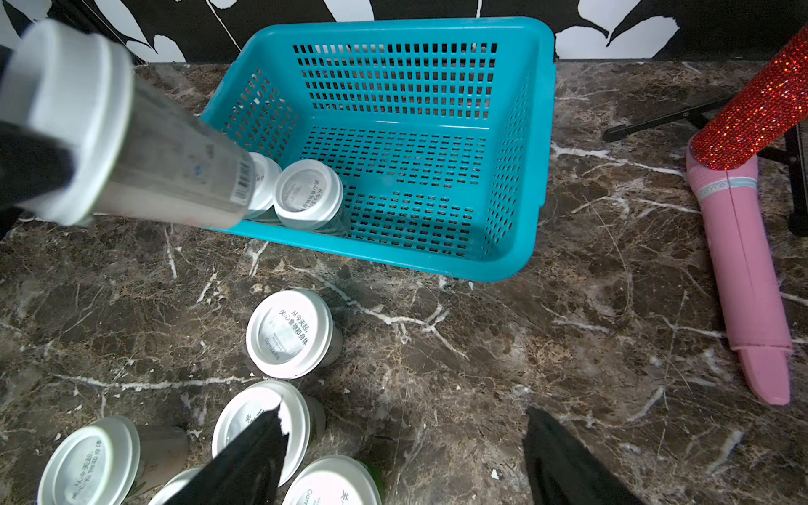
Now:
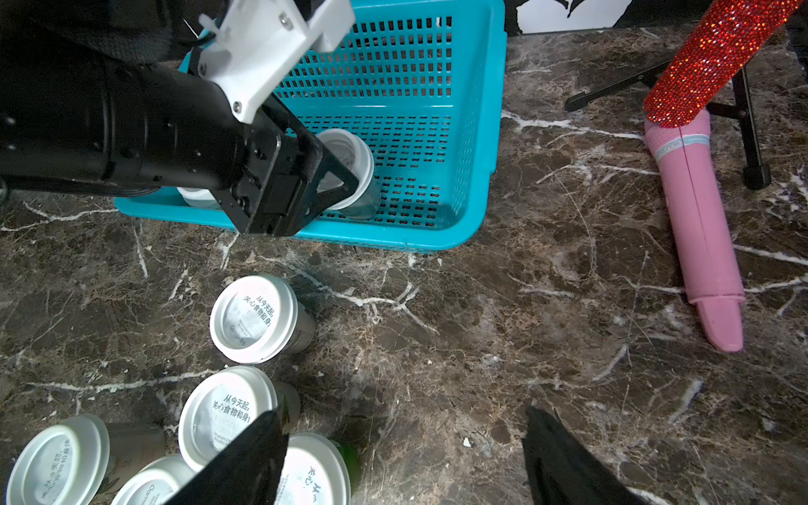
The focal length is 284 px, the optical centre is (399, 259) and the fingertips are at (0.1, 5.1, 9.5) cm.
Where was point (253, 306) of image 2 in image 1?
[288, 320]
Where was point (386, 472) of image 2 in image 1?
[411, 498]
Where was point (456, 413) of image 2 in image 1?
[485, 442]
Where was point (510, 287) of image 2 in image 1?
[543, 317]
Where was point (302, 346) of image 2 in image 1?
[330, 361]
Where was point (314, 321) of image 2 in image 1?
[342, 336]
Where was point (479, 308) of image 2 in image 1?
[511, 336]
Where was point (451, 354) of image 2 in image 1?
[481, 381]
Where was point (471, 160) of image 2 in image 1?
[516, 191]
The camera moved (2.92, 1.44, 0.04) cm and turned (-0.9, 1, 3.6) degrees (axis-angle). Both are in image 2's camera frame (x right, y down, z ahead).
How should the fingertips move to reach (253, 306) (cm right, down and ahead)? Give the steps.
In image 1: (288, 320)
Lens distortion: small
With the camera's turn undone = (288, 320) rotated by (0.9, -1, -3.6) degrees = (287, 323)
Shift in x = 287 - 253 = 34 px
Pixels from centre = 287 - 399 = -112 px
Depth = (focal length × move right - pixels from centre × move ahead) / shift = (284 × 2.92 - (-112) × 0.04) / 34 = (829.28 - (-4.48)) / 34 = 833.76 / 34 = 24.5 cm
Right of the camera ≈ -12.6 cm
Down from the camera ≈ 3.8 cm
From the fingertips = (right, down, depth) - fingertips = (-12.6, 3.8, 24.5) - (0.1, 5.1, 9.5) = (-12.7, -1.3, 15.0) cm
Would the fingertips close on that exact spot? no
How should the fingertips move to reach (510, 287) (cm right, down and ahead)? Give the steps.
In image 1: (543, 317)
Lens distortion: small
With the camera's turn undone = (543, 317) rotated by (0.9, -1, -3.6) degrees = (540, 303)
Shift in x = 540 - 510 = 30 px
Pixels from centre = 540 - 399 = 141 px
Depth = (focal length × move right - pixels from centre × move ahead) / shift = (284 × 2.92 - 141 × 0.04) / 30 = (829.28 - 5.64) / 30 = 823.64 / 30 = 27.5 cm
Right of the camera = (x - centre x) × depth / focal length = (510 - 399) × 27.5 / 284 = 10.7 cm
Down from the camera = (y - centre y) × depth / focal length = (287 - 259) × 27.5 / 284 = 2.7 cm
From the fingertips = (right, down, depth) - fingertips = (10.7, 2.7, 27.5) - (0.1, 5.1, 9.5) = (10.6, -2.4, 18.0) cm
Would the fingertips close on that exact spot? no
